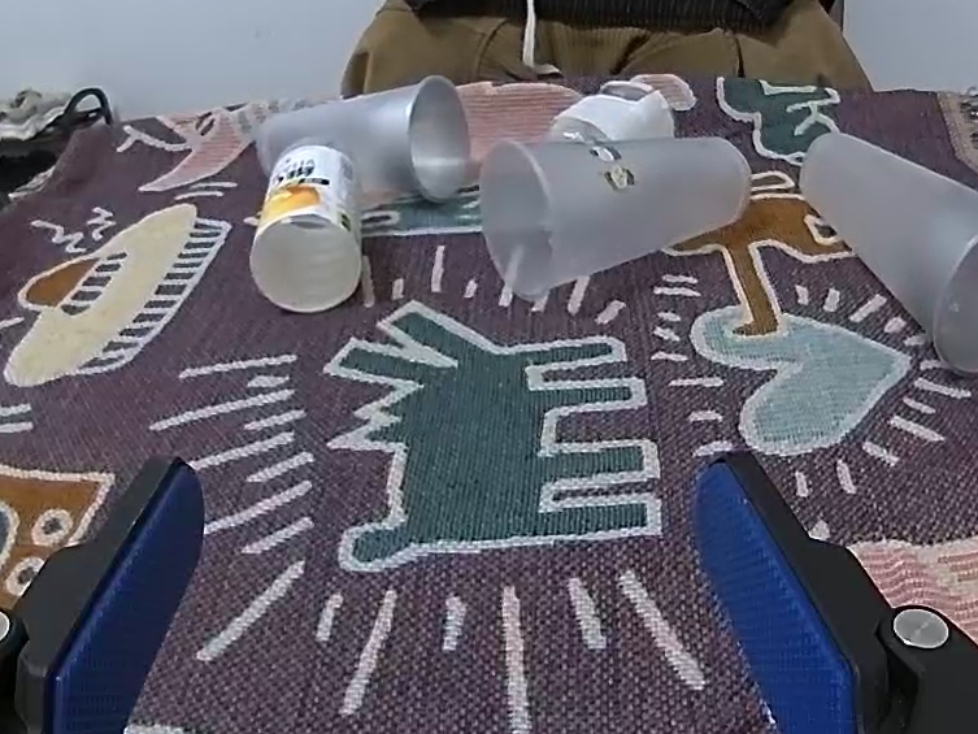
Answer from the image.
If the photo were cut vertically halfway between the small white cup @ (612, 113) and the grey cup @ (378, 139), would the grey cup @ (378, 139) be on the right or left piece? left
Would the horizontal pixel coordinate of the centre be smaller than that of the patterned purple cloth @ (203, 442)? no
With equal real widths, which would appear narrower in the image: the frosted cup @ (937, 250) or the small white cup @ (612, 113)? the small white cup
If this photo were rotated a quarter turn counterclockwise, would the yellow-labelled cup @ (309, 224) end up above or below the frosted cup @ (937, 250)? below
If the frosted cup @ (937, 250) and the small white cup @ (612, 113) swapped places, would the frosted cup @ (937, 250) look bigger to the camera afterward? no
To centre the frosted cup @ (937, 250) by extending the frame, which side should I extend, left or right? right
